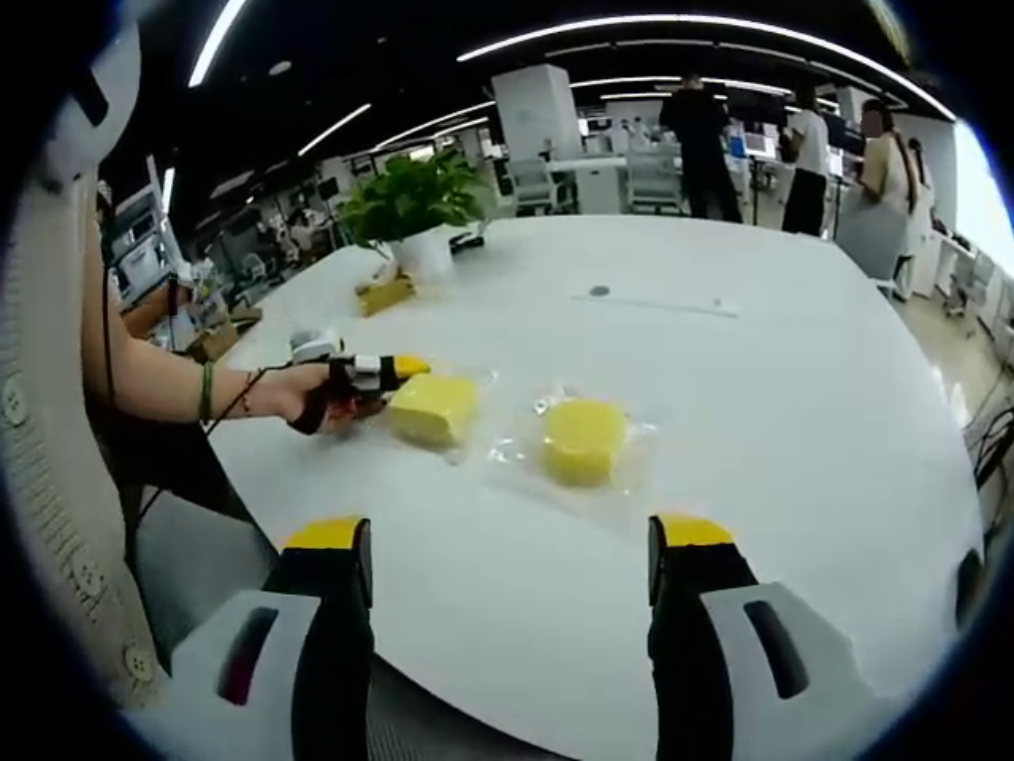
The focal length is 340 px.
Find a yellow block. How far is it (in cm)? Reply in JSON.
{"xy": [582, 444], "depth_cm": 28.8}
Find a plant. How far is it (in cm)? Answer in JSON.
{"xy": [417, 197], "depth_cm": 66.0}
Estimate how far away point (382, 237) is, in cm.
72.2
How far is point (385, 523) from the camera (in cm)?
29.9
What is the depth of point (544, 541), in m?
0.258
